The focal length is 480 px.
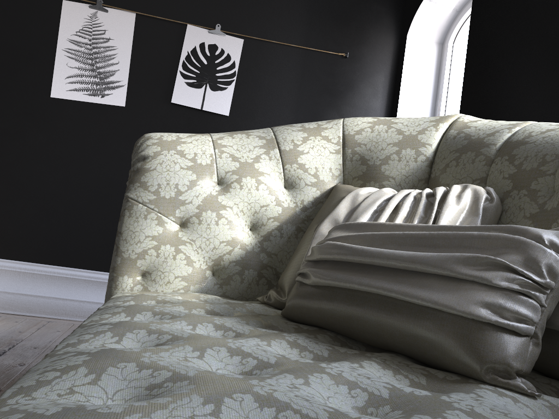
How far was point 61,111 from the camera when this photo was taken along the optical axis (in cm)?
316

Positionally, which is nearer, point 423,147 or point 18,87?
point 423,147

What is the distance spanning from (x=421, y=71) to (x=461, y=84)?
1.15 ft

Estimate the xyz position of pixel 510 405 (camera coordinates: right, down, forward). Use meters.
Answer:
(0.26, 0.21, 0.55)

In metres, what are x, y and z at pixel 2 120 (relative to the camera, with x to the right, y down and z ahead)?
(-1.76, -0.63, 3.08)

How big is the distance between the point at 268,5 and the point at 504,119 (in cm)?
195

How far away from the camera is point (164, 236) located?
4.72 ft

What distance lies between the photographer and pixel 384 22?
12.2ft

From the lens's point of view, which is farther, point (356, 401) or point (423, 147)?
point (423, 147)

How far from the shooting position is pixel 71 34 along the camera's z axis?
320cm

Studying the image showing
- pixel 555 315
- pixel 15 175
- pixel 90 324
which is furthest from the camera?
pixel 15 175

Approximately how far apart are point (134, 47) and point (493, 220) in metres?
2.85

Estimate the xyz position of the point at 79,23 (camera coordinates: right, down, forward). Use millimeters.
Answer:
(-1328, -1301, 3212)

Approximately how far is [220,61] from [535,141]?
8.51 ft

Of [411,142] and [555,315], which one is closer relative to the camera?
[555,315]

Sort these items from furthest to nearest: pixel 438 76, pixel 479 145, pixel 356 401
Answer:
1. pixel 438 76
2. pixel 479 145
3. pixel 356 401

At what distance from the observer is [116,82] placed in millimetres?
3247

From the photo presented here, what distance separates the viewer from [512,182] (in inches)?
46.8

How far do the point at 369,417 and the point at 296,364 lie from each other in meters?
0.18

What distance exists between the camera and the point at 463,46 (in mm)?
3511

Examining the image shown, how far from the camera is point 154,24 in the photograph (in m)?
3.33

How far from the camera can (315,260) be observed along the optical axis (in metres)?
0.97

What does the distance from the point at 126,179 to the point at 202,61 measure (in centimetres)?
97
